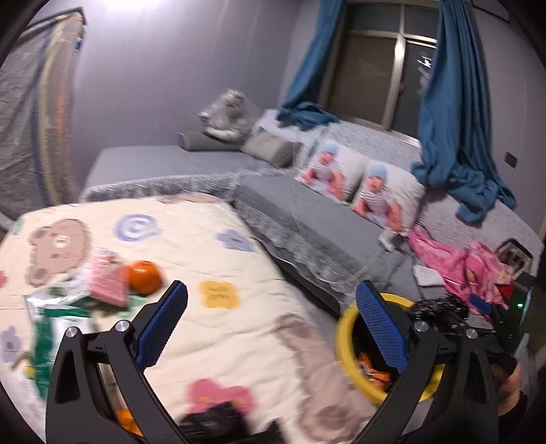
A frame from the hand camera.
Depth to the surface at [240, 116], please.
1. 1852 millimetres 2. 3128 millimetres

1

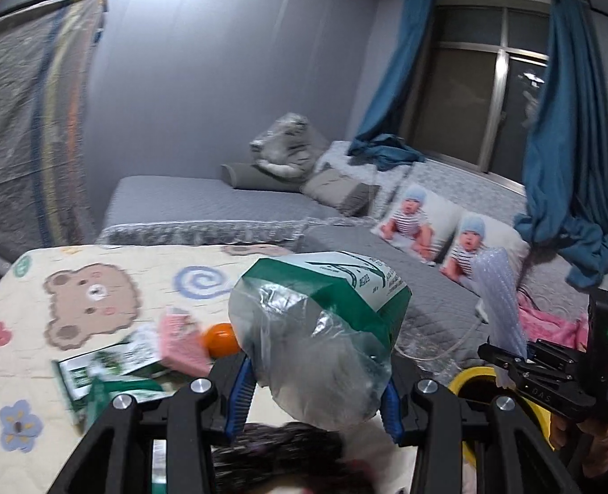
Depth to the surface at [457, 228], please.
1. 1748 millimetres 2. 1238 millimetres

2

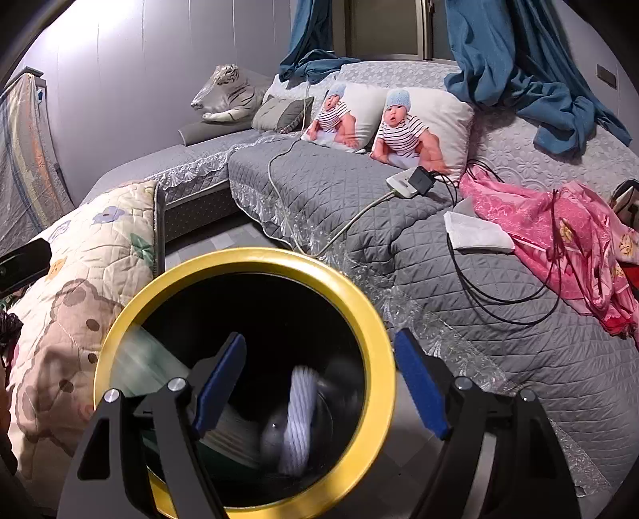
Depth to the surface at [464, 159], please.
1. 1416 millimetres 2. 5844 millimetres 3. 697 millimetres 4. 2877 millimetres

3

